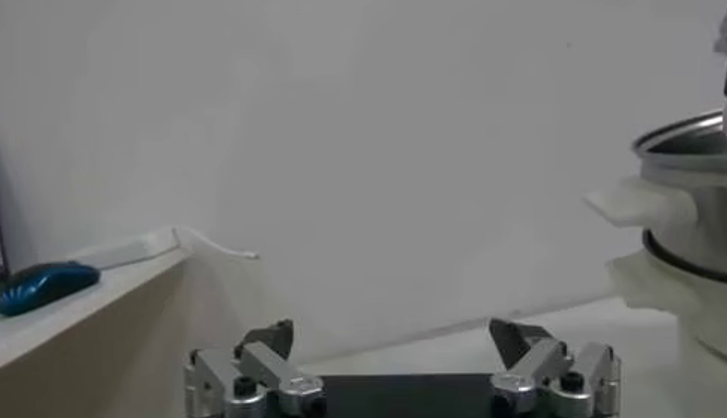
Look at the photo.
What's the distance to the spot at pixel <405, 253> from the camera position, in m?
0.659
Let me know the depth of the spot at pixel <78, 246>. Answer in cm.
70.1
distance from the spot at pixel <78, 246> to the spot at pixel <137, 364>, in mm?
192
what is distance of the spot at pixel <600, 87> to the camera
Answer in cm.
60.6
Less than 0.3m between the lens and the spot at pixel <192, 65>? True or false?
false
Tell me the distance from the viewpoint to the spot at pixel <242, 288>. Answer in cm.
69.0
